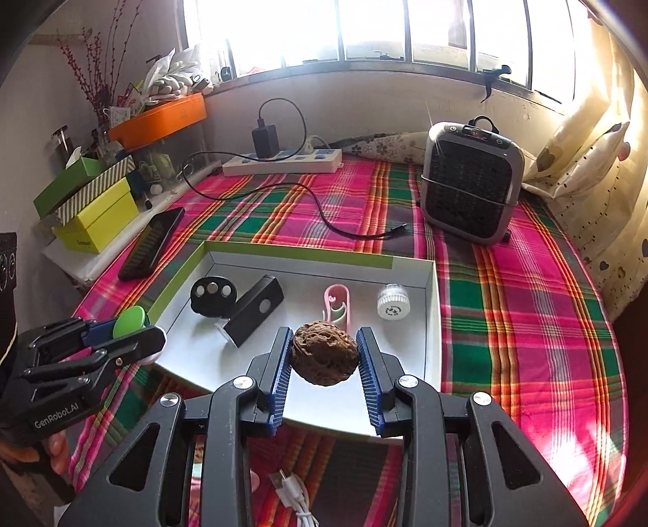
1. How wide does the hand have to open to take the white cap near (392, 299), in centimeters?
I'd estimate 2.5 cm.
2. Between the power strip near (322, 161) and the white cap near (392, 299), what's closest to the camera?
Closer: the white cap
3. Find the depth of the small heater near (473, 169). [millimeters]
Estimated at 211 mm.
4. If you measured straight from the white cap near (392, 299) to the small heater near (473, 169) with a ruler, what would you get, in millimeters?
I'd say 168 mm.
